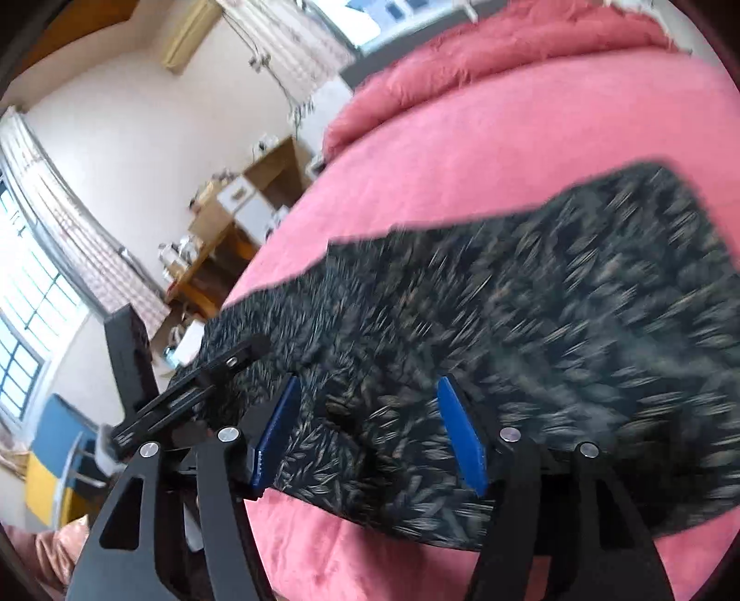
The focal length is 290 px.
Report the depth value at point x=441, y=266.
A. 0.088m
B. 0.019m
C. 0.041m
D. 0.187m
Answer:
D
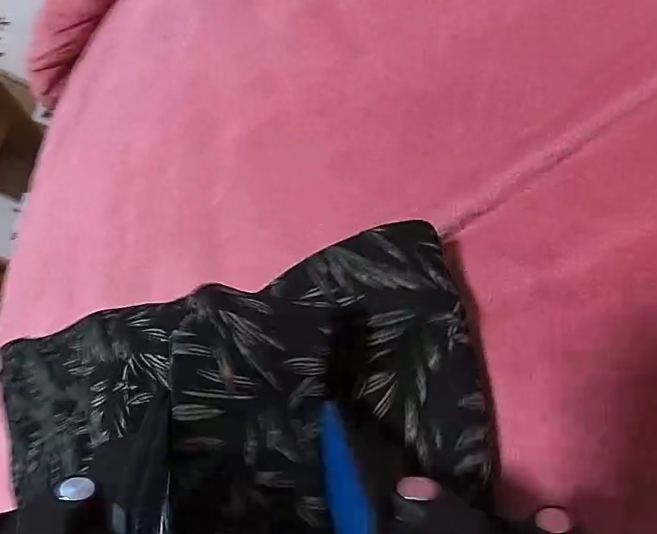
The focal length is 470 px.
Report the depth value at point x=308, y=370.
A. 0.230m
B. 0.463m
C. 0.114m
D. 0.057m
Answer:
C
